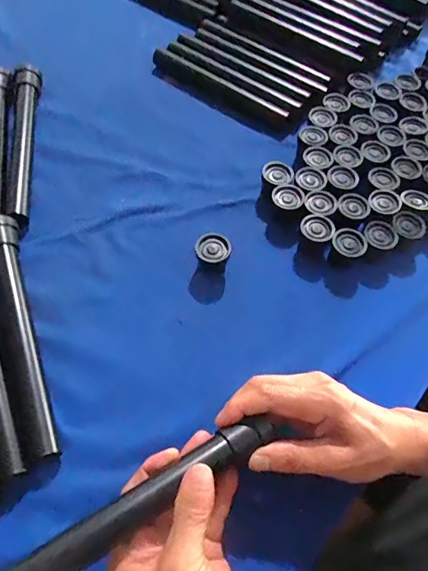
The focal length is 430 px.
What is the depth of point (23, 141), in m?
0.506
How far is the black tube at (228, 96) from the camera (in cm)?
58.8
